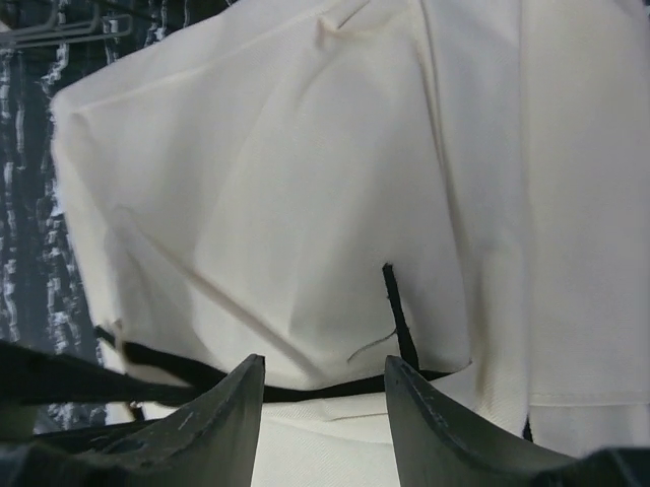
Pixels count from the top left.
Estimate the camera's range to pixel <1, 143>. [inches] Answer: The camera is 18.0 in from pixel <1, 143>.
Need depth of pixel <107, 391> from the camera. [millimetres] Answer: Around 172 mm.
